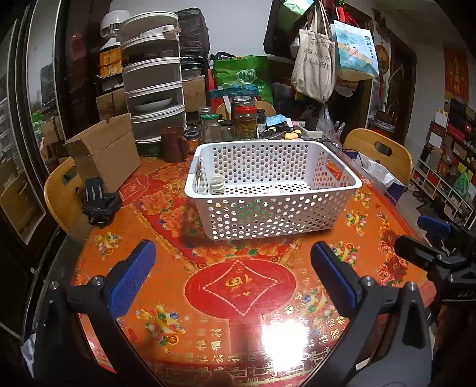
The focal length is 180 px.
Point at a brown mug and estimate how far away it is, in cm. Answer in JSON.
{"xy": [174, 143], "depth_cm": 58.1}
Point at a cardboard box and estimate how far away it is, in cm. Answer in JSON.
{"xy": [104, 152], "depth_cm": 41.0}
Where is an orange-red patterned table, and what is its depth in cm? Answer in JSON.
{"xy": [238, 298], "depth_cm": 24.8}
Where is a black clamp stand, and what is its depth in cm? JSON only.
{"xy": [100, 199], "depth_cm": 35.8}
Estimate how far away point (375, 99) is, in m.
1.550
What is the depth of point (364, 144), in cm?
70.6
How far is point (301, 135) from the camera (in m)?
0.720
